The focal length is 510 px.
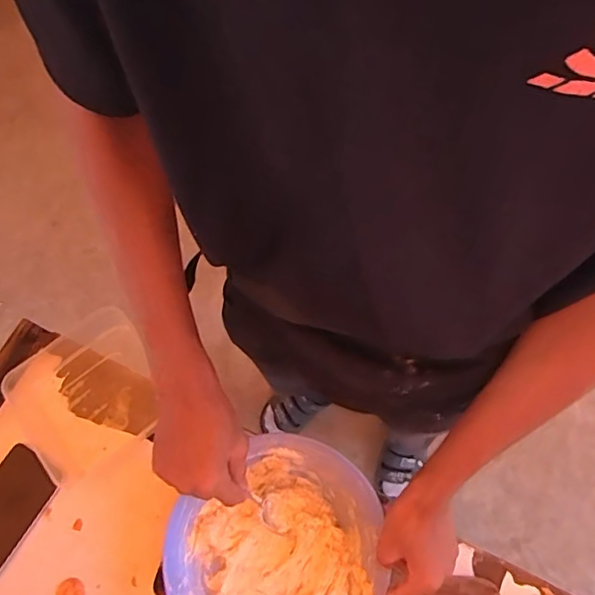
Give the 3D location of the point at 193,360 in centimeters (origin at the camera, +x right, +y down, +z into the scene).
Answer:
(-8.8, 5.4, 44.0)

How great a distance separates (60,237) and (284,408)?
91.8 centimetres

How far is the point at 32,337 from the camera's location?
2.080 feet

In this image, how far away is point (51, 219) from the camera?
5.385 ft

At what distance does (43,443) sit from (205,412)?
10.85 inches

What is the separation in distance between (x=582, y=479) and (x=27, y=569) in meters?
1.161

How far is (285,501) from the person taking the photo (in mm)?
535

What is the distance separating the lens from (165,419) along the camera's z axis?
436 mm

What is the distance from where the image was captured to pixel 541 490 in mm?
1220

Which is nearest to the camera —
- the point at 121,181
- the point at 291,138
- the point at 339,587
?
the point at 291,138

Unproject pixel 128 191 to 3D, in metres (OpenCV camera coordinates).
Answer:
(-0.124, -0.078, 0.379)

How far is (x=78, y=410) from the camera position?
61.8 cm

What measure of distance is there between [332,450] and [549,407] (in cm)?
25.3

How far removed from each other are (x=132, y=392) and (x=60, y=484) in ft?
0.407

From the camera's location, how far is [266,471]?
563mm

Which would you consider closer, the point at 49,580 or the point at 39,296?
the point at 49,580

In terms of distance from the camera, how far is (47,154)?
1723 mm

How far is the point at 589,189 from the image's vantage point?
0.209 meters

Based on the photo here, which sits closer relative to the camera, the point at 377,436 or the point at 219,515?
the point at 219,515

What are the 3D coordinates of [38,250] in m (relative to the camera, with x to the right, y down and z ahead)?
(-0.789, -0.143, 1.578)

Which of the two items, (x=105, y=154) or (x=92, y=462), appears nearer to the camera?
(x=105, y=154)

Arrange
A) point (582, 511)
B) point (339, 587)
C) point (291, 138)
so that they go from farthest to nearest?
point (582, 511) → point (339, 587) → point (291, 138)

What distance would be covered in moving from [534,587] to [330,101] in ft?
1.757
